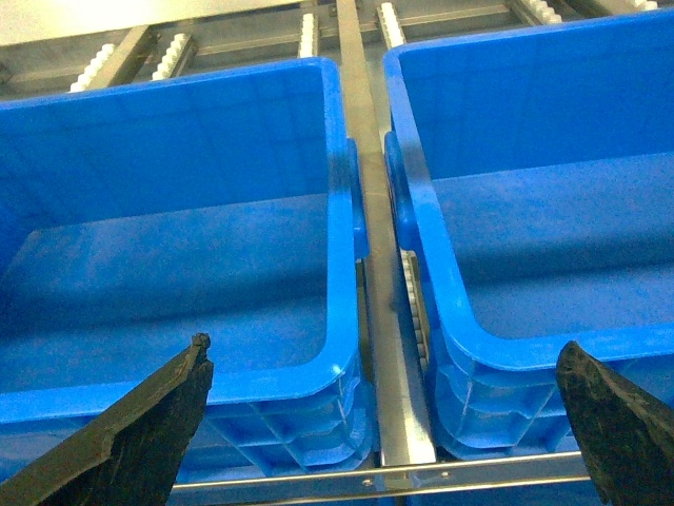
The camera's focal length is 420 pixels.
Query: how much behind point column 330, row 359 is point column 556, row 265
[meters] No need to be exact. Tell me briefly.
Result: 0.22 meters, approximately.
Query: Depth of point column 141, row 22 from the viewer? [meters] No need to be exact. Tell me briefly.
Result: 0.93 meters.
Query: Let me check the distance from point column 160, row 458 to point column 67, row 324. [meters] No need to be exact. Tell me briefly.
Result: Close to 0.44 meters.
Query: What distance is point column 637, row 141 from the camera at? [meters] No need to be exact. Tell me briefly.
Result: Around 0.47 meters.
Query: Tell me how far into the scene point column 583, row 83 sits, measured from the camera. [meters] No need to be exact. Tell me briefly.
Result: It's 0.41 meters away.
